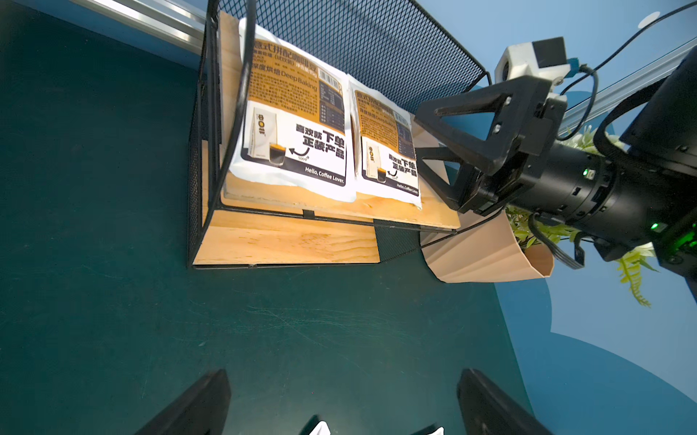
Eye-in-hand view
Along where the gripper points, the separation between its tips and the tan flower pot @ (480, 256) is 0.281m.
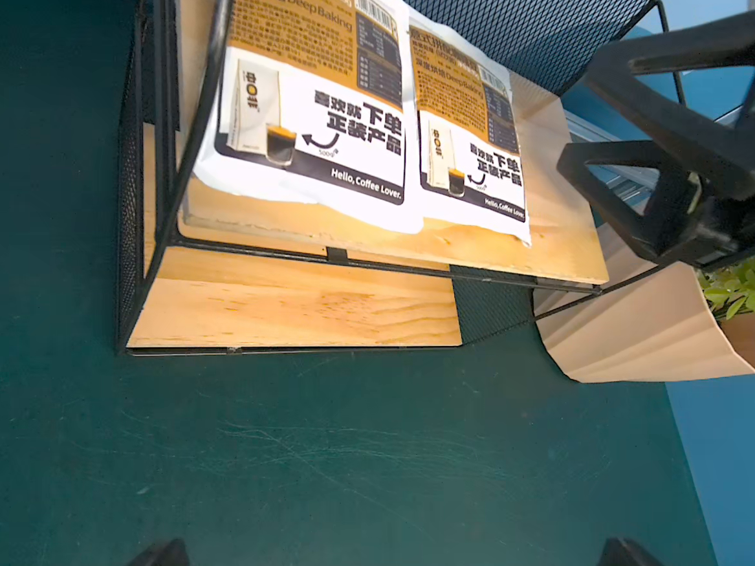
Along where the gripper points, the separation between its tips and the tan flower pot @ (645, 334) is 0.279m.
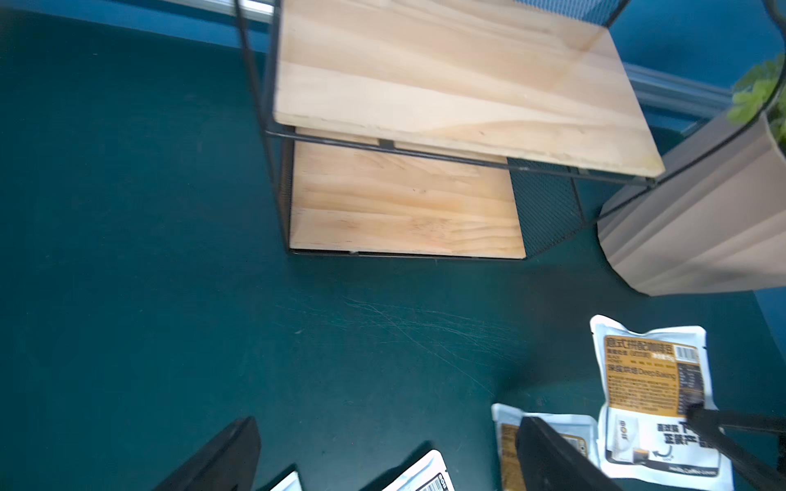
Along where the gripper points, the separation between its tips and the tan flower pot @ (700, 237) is 0.191m.
